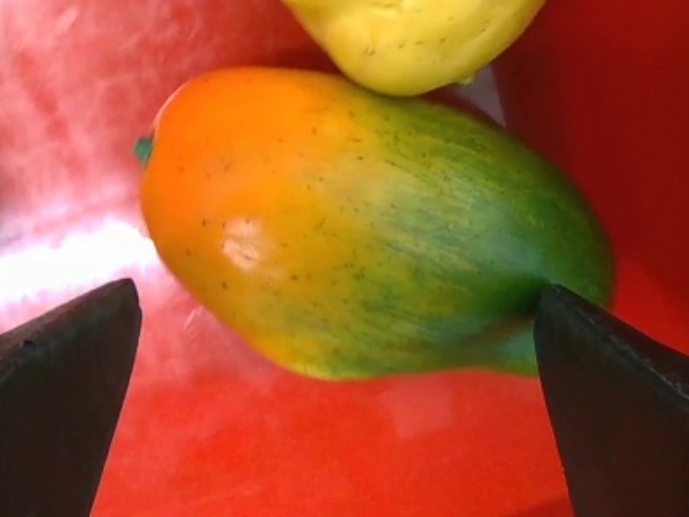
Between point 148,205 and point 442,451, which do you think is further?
point 442,451

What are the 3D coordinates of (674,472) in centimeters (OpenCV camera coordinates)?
(4.0, 2.6, 8.4)

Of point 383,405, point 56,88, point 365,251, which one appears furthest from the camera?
point 383,405

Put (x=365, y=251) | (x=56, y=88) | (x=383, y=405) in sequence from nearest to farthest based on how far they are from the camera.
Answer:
(x=365, y=251) < (x=56, y=88) < (x=383, y=405)

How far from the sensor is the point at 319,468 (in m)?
0.228

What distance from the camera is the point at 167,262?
0.488ft

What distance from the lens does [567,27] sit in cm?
15.9

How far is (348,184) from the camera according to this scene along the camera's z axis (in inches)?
5.16

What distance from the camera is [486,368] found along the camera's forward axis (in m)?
0.153

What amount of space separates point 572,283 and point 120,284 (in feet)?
0.311

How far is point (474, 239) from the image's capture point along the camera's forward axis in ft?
0.441

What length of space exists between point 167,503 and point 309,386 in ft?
0.208

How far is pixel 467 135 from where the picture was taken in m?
0.142

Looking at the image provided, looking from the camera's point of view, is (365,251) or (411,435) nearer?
(365,251)

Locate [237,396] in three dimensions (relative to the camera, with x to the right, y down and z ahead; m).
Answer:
(-0.033, 0.042, 0.214)

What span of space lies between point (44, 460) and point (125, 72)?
0.328 feet

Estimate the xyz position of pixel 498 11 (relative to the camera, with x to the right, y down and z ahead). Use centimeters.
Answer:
(2.9, -4.6, 12.4)

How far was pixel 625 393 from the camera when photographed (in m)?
0.099

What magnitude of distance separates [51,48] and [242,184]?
7.4 centimetres

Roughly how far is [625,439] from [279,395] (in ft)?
0.431

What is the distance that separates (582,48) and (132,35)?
109 millimetres

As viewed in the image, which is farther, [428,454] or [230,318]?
[428,454]

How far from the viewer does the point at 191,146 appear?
13.8cm
